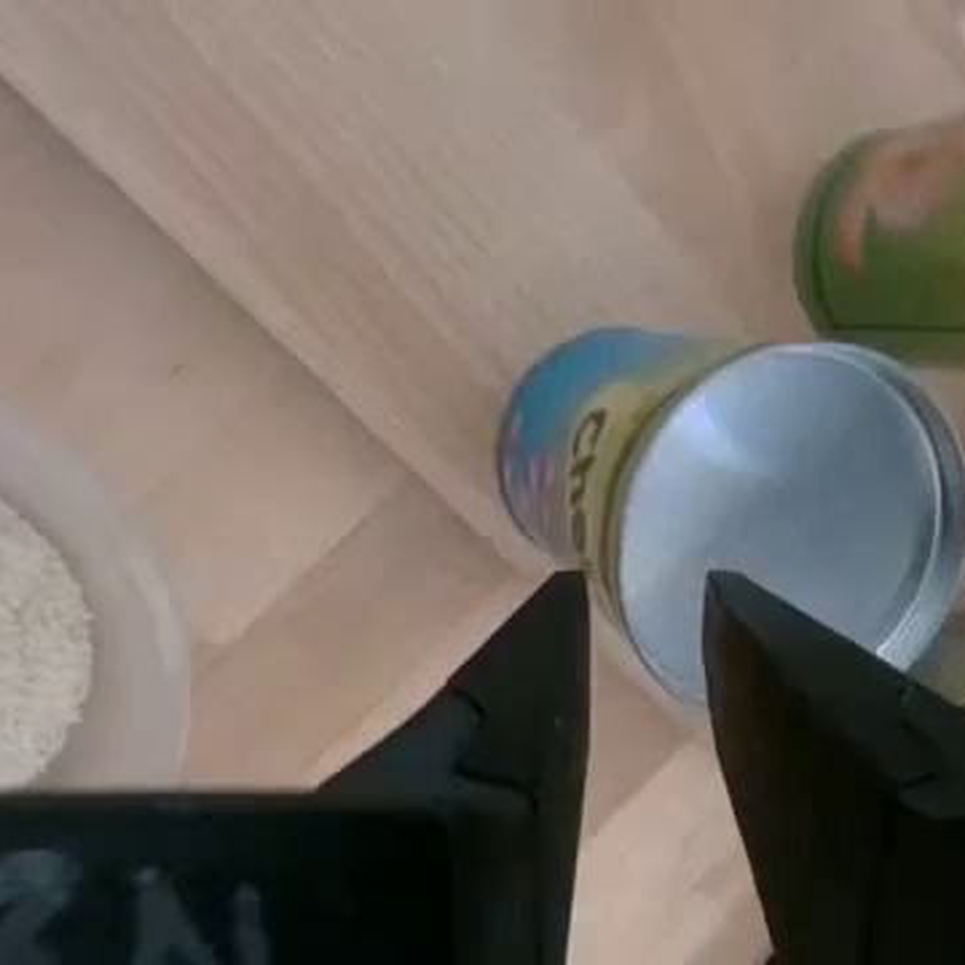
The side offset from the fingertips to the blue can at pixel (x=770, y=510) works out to 3 cm to the right.
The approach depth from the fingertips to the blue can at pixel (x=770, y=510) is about 4 cm.
